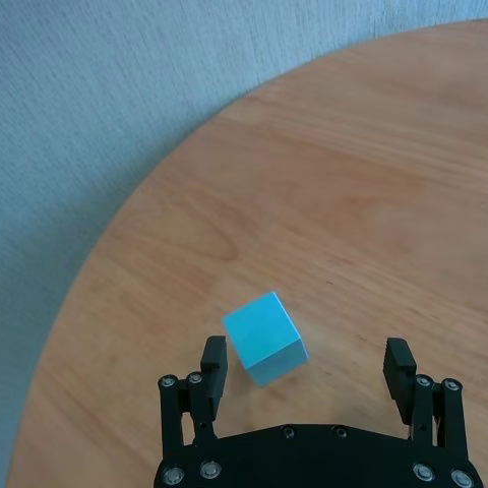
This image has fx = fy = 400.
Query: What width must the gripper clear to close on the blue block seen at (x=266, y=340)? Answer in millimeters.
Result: 29
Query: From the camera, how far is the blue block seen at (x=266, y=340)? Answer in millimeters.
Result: 187
